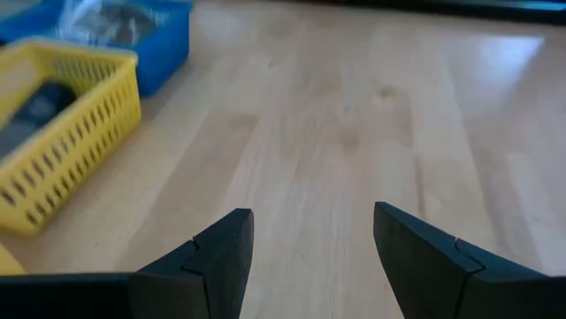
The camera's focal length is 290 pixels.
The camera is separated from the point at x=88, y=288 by 1.4 inches.
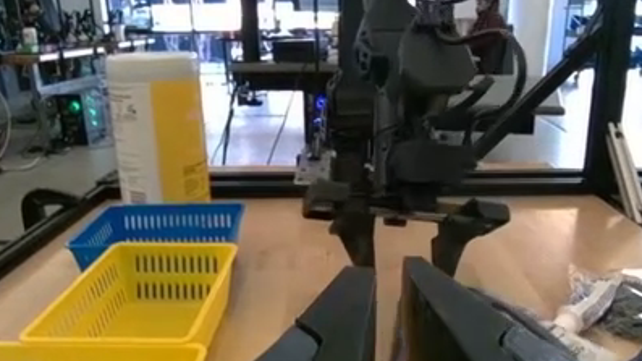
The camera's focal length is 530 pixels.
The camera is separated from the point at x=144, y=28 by 168.1 inches.
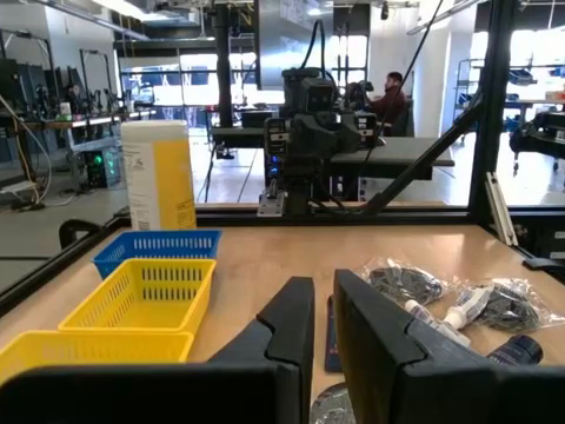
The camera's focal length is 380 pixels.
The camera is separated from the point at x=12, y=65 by 135.8 inches.
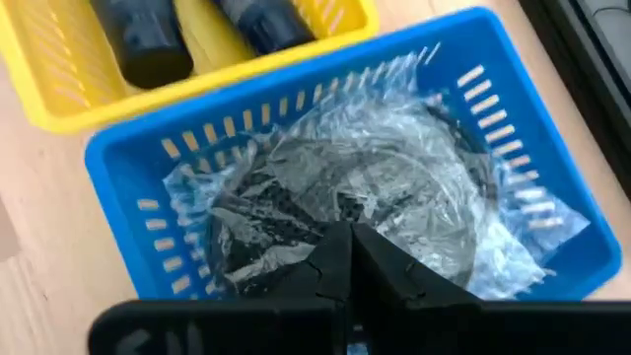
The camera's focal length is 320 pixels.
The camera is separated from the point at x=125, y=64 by 5.4 inches.
